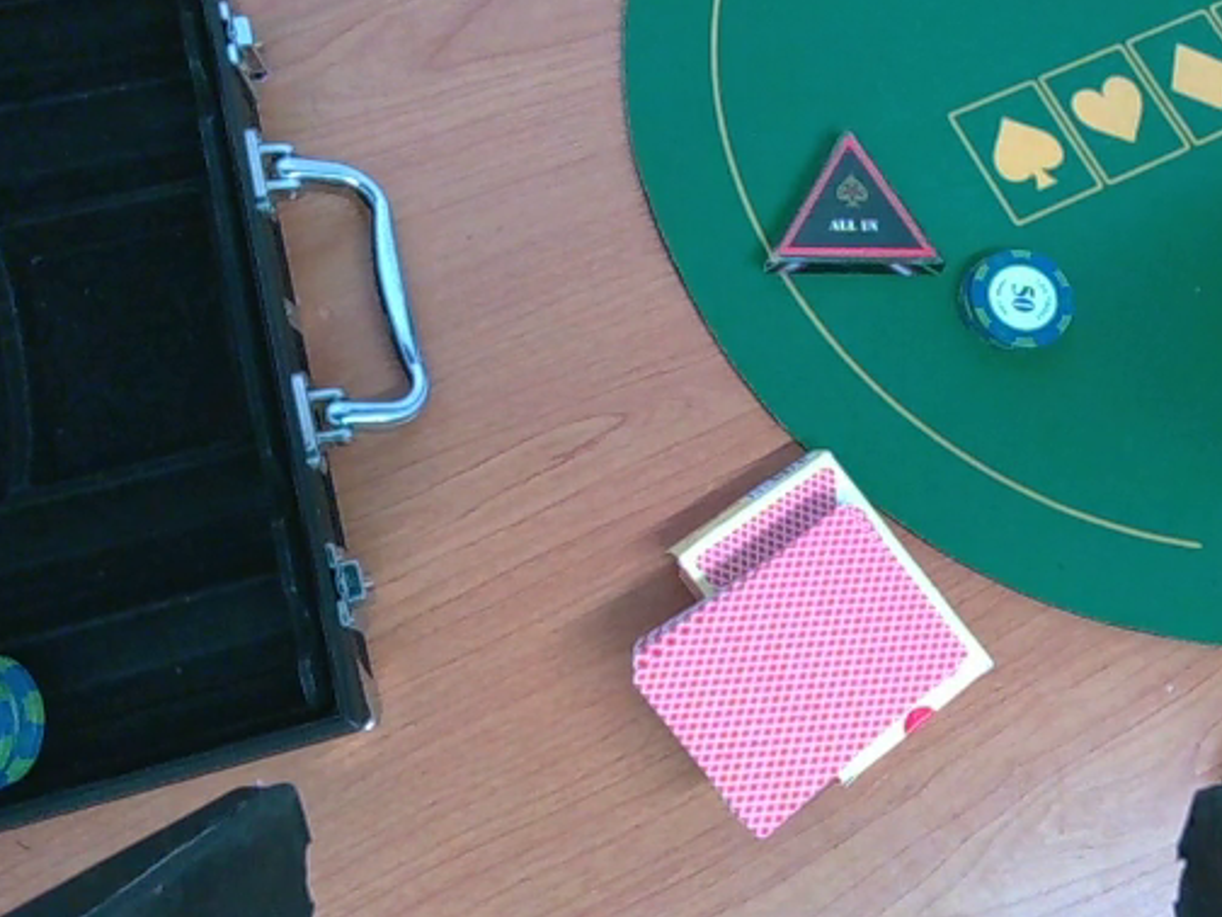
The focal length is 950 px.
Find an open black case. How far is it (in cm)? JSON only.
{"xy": [117, 355], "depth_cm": 32.1}
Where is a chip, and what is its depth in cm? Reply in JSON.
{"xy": [1017, 299], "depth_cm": 35.6}
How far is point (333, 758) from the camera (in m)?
0.309
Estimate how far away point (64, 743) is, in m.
0.289
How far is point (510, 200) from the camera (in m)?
0.361
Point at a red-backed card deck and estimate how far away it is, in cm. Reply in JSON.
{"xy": [808, 658], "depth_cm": 29.7}
